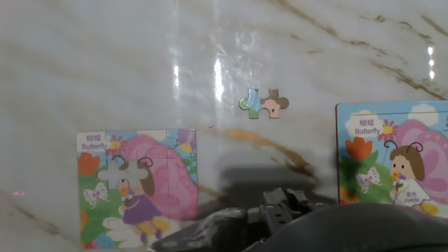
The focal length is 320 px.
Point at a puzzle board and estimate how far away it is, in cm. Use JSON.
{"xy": [137, 164], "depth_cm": 32.6}
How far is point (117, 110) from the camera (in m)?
0.327
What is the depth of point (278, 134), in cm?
33.0
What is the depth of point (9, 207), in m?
0.325
